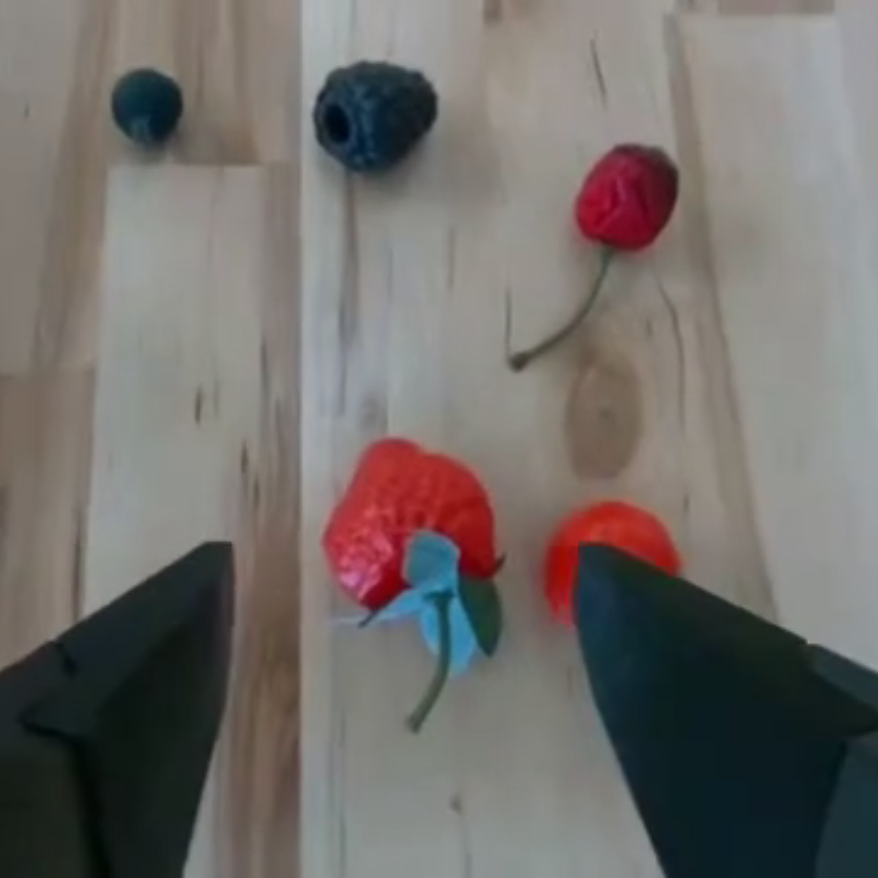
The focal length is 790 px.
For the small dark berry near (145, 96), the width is 1.5 cm.
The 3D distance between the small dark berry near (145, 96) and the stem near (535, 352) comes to 10.2 cm.
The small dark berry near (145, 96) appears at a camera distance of 17.2 cm.
